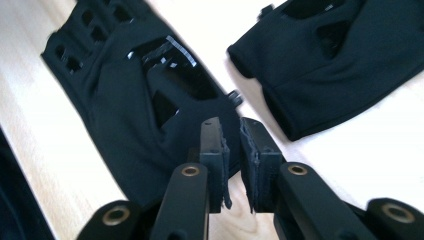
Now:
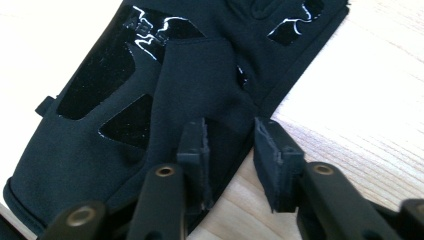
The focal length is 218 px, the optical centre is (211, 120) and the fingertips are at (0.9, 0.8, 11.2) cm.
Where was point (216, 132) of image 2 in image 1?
[406, 61]
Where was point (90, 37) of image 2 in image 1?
out of view
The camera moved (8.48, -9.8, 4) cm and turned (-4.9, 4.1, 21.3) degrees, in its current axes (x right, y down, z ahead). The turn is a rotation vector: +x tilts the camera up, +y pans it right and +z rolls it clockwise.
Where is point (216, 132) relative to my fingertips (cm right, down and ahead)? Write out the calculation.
In image 1: (406, 61)
Lens distortion: small
With the camera's turn undone = (406, 61) rotated by (4.9, -4.1, -21.3) degrees = (350, -19)
Shift in y = -19 − 132 = -151 px
Pixels from centre = -19 − 120 = -139 px
Depth = (focal length × move down − pixels from centre × move ahead) / shift = (218 × (-9.8) − (-139) × 4) / (-151) = (-2136.4 − (-556)) / (-151) = -1580.4 / (-151) = 10.5 cm
Right of the camera = (x − centre x) × depth / focal length = (216 − 211) × 10.5 / 218 = 0.2 cm
Down from the camera = (y − centre y) × depth / focal length = (132 − 120) × 10.5 / 218 = 0.6 cm
From the fingertips = (right, down, depth) − fingertips = (0.2, 0.6, 10.5) − (0.9, 0.8, 11.2) = (-0.7, -0.2, -0.7) cm
Is that point where the fingertips would close? yes
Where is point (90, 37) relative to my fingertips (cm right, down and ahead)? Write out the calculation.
In image 1: out of view, so can't triangulate
Depth by eye ≈ 12.4 cm
Right of the camera = (x − centre x) × depth / focal length = (90 − 211) × 12.4 / 218 = -6.9 cm
Down from the camera = (y − centre y) × depth / focal length = (37 − 120) × 12.4 / 218 = -4.7 cm
From the fingertips = (right, down, depth) − fingertips = (-6.9, -4.7, 12.4) − (0.9, 0.8, 11.2) = (-7.8, -5.5, 1.2) cm
Is that point where the fingertips would close? no
